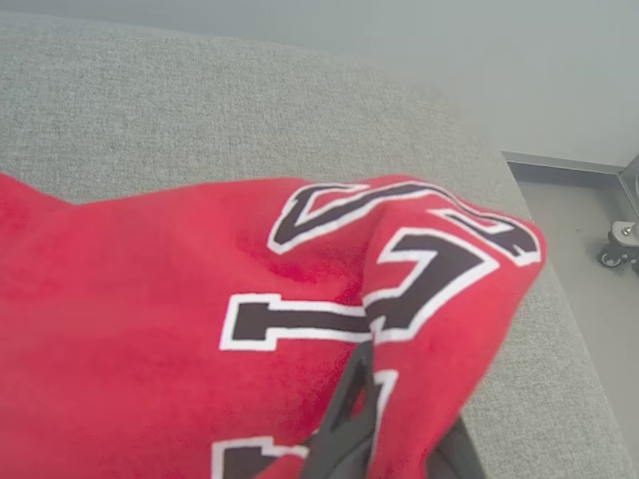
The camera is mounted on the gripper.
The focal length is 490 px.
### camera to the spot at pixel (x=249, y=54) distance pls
28.7 cm

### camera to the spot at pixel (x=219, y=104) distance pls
25.8 cm

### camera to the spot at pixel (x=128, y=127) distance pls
23.7 cm

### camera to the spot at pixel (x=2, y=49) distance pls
24.9 cm

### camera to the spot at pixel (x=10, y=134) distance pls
22.1 cm

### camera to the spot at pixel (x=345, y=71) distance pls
29.9 cm

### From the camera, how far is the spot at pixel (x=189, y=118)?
24.8 cm

